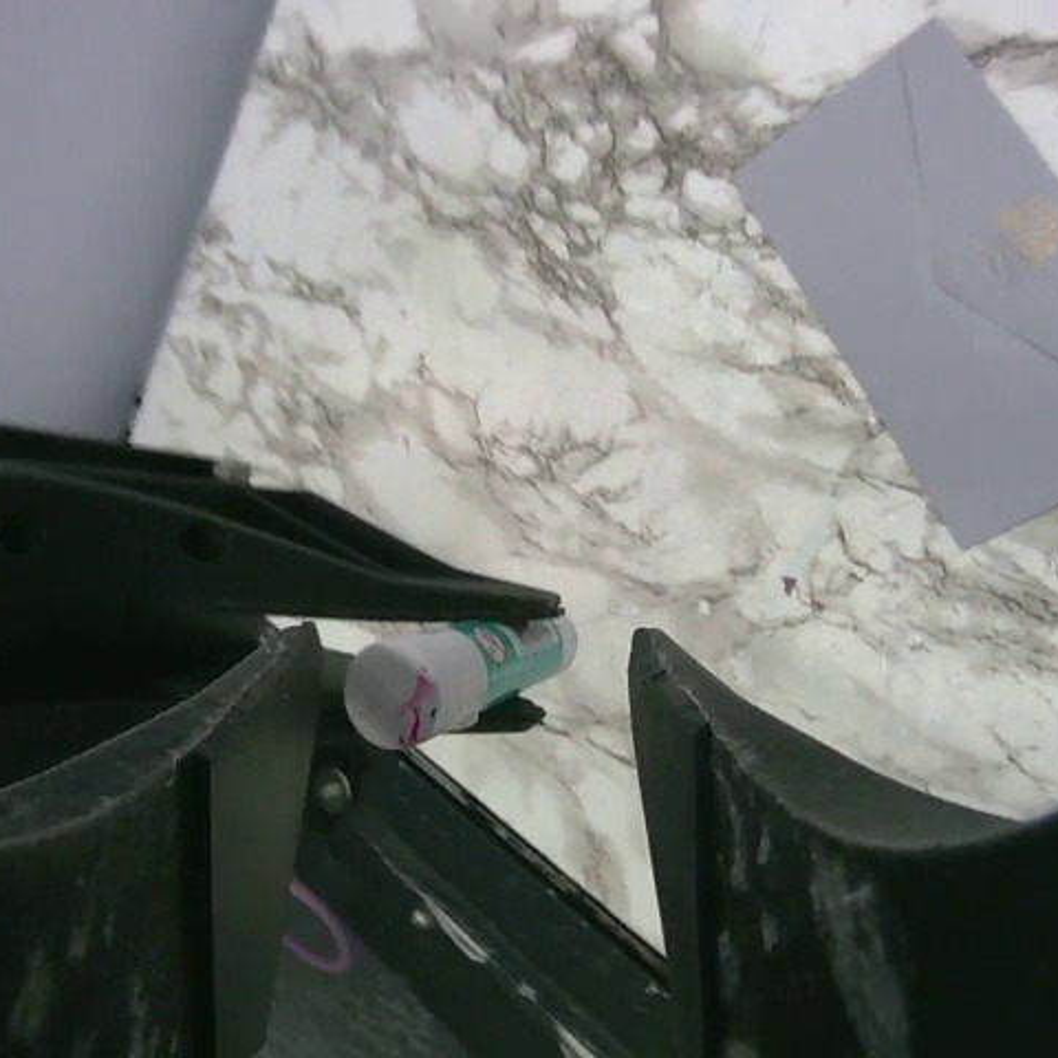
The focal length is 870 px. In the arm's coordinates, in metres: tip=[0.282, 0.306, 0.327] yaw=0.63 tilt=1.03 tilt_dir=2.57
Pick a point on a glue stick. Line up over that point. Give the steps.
Glue stick: at (413, 688)
Going straight down, the gripper lands at: (841, 600)
Gap right in the picture: about -0.013 m
Gap up in the picture: about -0.007 m
Picture right, in the arm's axes = (cos(yaw), sin(yaw)) = (cos(0.63), sin(0.63)) = (0.808, 0.589)
Picture up, in the arm's axes = (-sin(yaw), cos(yaw)) = (-0.589, 0.808)
Move = gap right * picture right + gap up * picture up = -0.013 * (0.808, 0.589) + (-0.007) * (-0.589, 0.808) = (-0.006, -0.013) m
New position = tip + move = (0.282, 0.306) + (-0.006, -0.013) = (0.276, 0.293) m
Length of the move = sqrt((-0.006)^2 + (-0.013)^2) = 0.014 m
Already lined up (within 0.02 m)? 0.014 < 0.02, so yes
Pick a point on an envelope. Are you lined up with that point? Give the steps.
Envelope: at (1021, 369)
Going straight down, the gripper lands at: (841, 600)
Gap right in the picture: about 0.081 m
Gap up in the picture: about 0.102 m
Picture right, in the arm's axes = (cos(yaw), sin(yaw)) = (cos(0.63), sin(0.63)) = (0.808, 0.589)
Picture up, in the arm's axes = (-sin(yaw), cos(yaw)) = (-0.589, 0.808)
Move = gap right * picture right + gap up * picture up = 0.081 * (0.808, 0.589) + 0.102 * (-0.589, 0.808) = (0.005, 0.130) m
New position = tip + move = (0.282, 0.306) + (0.005, 0.130) = (0.287, 0.436) m
Length of the move = sqrt(0.005^2 + 0.130^2) = 0.130 m
Lined up (within 0.02 m)? 0.130 >= 0.02, so no
